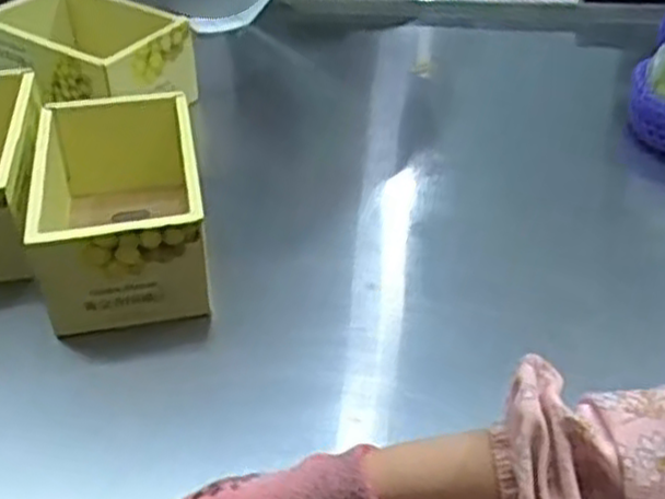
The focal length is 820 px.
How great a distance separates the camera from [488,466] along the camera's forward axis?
35.4 centimetres

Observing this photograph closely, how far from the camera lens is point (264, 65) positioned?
4.448 ft

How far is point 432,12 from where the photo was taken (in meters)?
1.245

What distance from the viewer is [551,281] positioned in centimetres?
78.2

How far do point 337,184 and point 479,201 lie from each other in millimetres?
643

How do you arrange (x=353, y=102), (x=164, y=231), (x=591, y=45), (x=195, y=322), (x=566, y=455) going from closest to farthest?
1. (x=566, y=455)
2. (x=164, y=231)
3. (x=195, y=322)
4. (x=591, y=45)
5. (x=353, y=102)

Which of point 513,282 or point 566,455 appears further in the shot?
point 513,282

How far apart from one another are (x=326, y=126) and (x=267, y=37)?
205 millimetres

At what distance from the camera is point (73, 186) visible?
0.873 meters

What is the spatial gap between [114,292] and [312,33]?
760 mm

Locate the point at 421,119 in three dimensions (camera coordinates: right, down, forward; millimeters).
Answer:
(152, -221, 1406)

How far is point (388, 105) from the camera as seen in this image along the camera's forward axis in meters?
1.390

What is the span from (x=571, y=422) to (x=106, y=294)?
0.469 metres

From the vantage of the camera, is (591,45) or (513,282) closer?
(513,282)

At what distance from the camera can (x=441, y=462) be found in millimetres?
357

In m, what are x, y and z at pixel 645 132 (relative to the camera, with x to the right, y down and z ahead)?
(0.355, -0.132, 0.942)

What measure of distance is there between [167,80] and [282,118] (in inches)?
18.36

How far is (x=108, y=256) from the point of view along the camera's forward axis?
0.678 meters

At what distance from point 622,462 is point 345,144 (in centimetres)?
119.8

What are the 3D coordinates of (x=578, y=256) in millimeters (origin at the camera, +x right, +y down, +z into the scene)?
(239, 7, 808)

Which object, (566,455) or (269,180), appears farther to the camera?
(269,180)

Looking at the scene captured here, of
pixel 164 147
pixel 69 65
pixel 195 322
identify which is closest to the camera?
pixel 195 322

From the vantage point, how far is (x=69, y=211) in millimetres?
882
